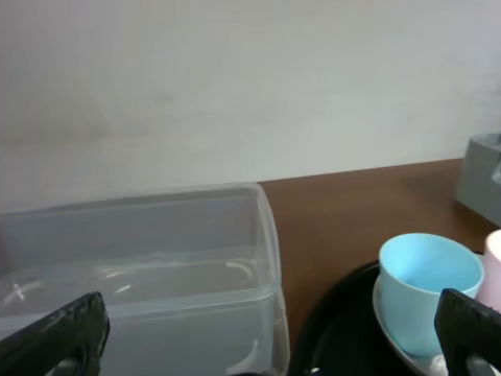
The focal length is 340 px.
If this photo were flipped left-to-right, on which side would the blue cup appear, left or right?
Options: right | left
left
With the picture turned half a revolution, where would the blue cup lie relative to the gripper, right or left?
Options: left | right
left
